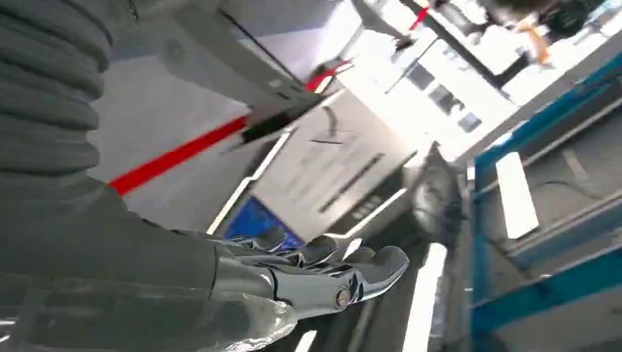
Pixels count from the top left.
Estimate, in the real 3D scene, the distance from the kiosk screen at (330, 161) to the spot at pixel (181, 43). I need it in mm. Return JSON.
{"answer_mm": 4439}

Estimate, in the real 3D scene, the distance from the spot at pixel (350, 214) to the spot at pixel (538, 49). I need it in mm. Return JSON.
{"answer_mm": 4450}

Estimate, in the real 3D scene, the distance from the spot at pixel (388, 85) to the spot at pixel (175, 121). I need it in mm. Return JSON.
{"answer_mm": 3919}

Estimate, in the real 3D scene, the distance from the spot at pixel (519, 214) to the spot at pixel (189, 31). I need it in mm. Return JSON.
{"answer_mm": 2580}

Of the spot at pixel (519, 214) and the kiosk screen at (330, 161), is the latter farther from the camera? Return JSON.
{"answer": true}

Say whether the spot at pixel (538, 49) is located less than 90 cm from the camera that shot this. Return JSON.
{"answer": false}

